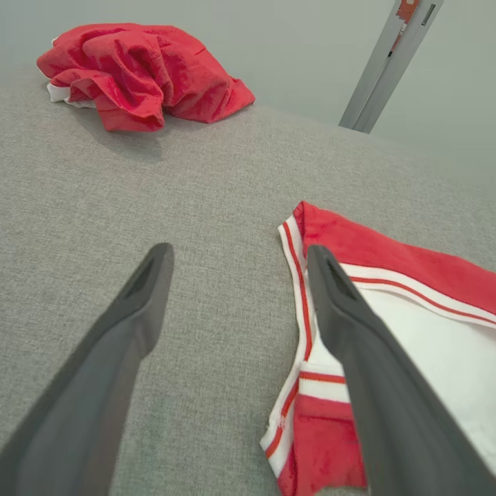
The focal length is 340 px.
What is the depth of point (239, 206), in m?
0.267
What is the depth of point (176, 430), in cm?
16.2
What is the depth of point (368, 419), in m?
0.064
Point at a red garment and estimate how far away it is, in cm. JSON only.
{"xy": [139, 67], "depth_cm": 26.6}
